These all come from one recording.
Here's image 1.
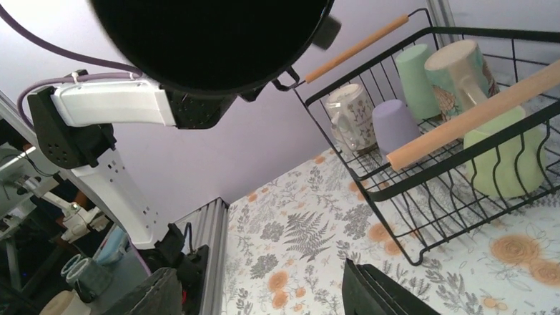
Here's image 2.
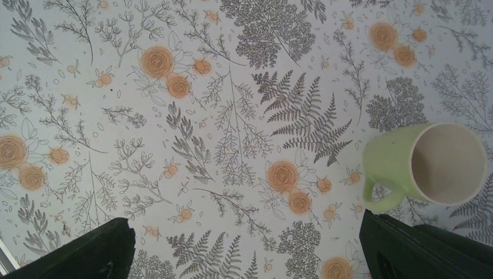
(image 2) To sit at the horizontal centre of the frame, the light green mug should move left.
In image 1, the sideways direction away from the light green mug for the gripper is left.
